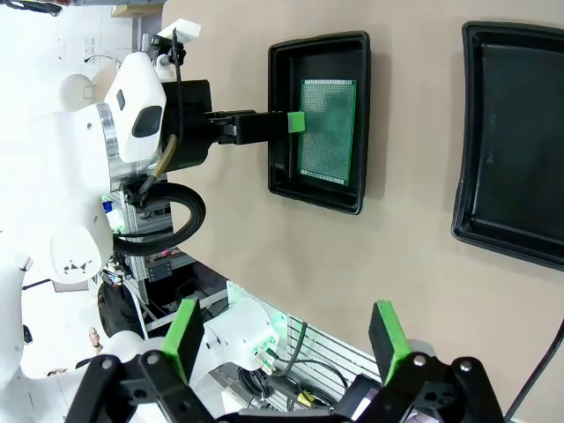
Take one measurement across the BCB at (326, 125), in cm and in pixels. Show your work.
Real size: about 12.1 cm
Edges: (324, 180), (329, 79)
Apparent size = sqrt((329 - 324)^2 + (180 - 79)^2) = 101 px
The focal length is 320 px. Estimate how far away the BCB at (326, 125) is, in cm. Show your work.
Depth = focal length * real size / apparent size = 320 * 12.1 / 101 = 38.3 cm
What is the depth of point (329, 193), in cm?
36.6
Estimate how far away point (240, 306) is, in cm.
78.3
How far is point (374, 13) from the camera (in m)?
0.27
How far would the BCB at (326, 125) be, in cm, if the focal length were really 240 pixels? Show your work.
Depth = focal length * real size / apparent size = 240 * 12.1 / 101 = 28.8 cm
